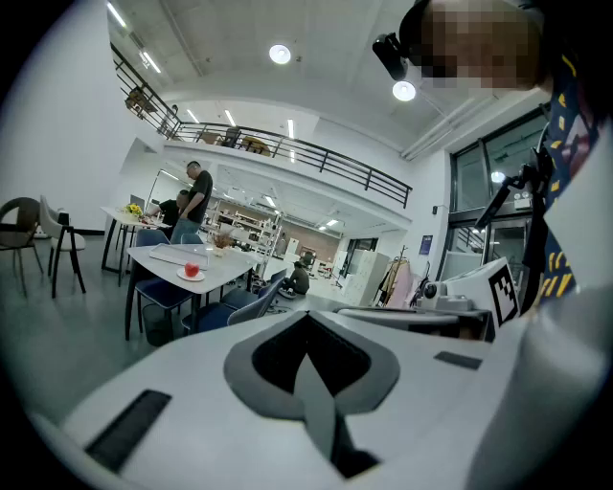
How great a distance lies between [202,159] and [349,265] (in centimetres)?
596.2

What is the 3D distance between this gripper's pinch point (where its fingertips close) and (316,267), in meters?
5.65

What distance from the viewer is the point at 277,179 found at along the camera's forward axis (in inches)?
123.30

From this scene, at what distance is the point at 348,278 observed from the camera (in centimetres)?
507.0

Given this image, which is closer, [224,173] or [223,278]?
[223,278]

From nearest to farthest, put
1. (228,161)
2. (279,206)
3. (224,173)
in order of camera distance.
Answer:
(228,161) → (224,173) → (279,206)

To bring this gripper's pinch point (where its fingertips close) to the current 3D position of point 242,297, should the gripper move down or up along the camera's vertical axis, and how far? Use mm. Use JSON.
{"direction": "down", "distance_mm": 457}

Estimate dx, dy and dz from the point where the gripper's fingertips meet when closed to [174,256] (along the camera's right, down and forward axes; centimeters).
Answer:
(-88.0, 3.2, 66.1)

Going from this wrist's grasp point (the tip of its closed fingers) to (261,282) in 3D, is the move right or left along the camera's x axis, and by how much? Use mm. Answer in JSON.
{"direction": "left", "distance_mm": 814}

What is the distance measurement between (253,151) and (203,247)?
3435 millimetres

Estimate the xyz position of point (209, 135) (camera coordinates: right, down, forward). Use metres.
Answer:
(-2.870, -3.228, 3.242)

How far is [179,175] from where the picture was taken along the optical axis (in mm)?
4396

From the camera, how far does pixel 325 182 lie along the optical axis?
10.182ft

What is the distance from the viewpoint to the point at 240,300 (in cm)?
118.9

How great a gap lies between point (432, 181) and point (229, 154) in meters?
4.94

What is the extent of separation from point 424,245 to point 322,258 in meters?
3.93

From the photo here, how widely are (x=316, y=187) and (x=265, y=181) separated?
163.5 cm

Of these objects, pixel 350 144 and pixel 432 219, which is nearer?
pixel 432 219

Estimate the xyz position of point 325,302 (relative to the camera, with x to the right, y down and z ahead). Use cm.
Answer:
(49.0, 149.8, 345.3)

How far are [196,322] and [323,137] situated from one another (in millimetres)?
4506

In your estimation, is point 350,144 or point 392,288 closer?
point 392,288

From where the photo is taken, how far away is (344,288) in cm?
504.2

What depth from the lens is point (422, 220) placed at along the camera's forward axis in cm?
280.7

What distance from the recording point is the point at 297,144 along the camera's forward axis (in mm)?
3337

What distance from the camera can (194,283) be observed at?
60.7 cm

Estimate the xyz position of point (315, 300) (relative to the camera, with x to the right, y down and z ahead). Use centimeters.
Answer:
(24.1, 137.2, 334.6)

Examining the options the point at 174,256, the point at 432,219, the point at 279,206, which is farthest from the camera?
the point at 279,206
